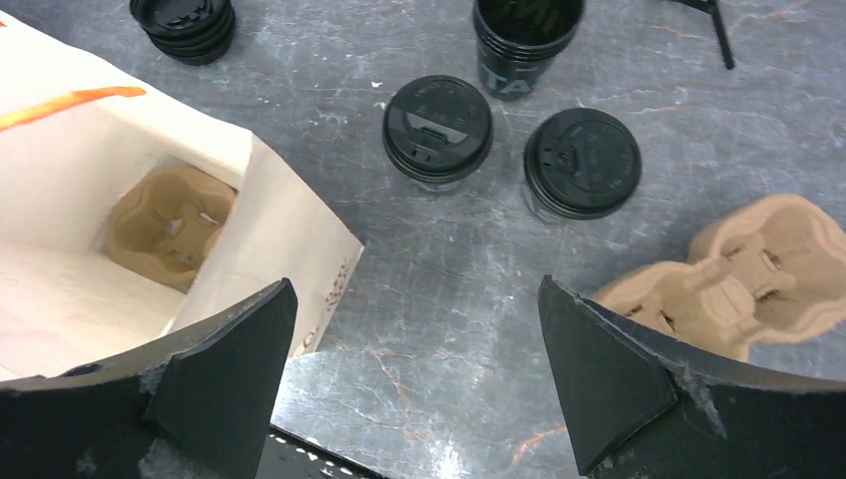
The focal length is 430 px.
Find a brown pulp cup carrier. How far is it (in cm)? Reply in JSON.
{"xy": [762, 251], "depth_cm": 37.6}
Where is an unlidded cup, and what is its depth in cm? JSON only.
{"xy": [527, 27], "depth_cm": 40.1}
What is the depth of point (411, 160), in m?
0.331
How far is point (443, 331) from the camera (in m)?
0.408
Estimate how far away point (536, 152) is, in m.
0.328
